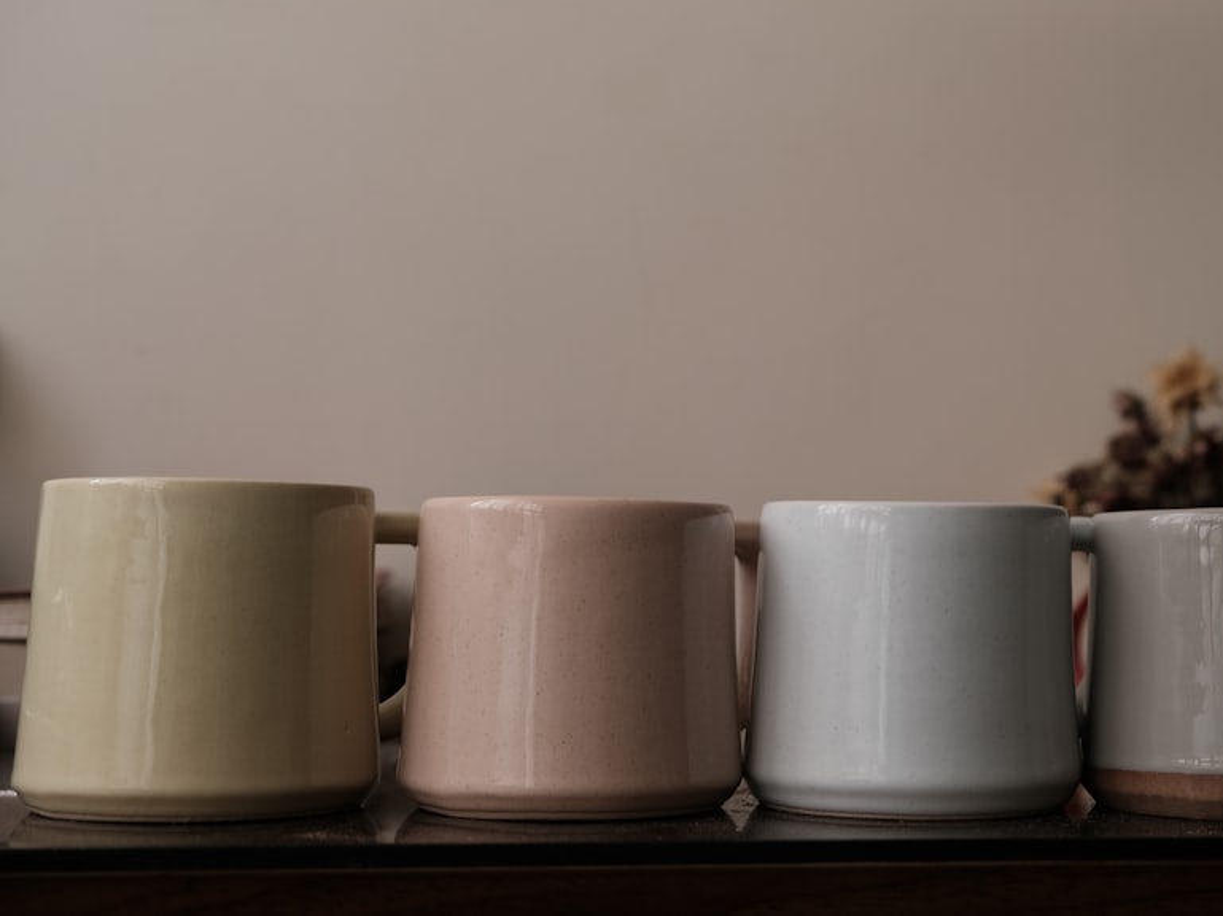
From the viewpoint of this photo, the dried flower arrangement near (1195, 450) is one hundred nineteen centimetres away.
Depth-wise, of the ceramic mug near (201, 649) and the point at (320, 107), the nearer is the ceramic mug near (201, 649).
Looking through the camera, the pink mug near (573, 659) is about sixty-five centimetres away.
Weighing the point at (1209, 718) against the point at (818, 145) for camera distance, the nearer is the point at (1209, 718).
The image puts the point at (619, 671) at a depth of sixty-five centimetres.
